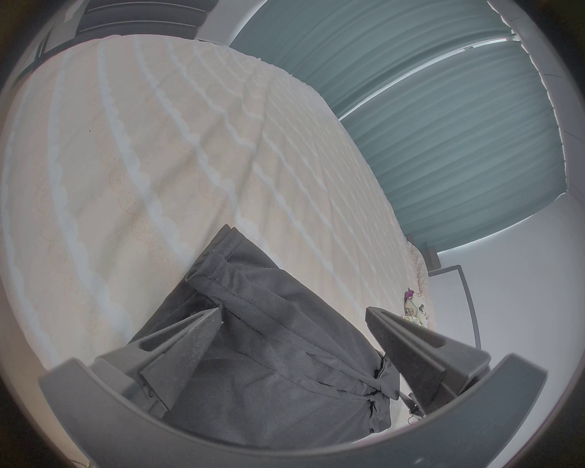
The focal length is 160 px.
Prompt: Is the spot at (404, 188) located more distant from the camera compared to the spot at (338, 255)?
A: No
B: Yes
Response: B: Yes

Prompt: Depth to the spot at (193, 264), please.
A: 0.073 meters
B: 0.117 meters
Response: B: 0.117 meters

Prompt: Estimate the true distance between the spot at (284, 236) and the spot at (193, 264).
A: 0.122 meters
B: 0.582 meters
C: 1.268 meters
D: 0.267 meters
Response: A: 0.122 meters

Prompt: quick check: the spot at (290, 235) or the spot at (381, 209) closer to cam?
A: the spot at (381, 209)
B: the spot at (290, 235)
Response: B: the spot at (290, 235)

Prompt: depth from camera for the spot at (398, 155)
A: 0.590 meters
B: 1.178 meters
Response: B: 1.178 meters

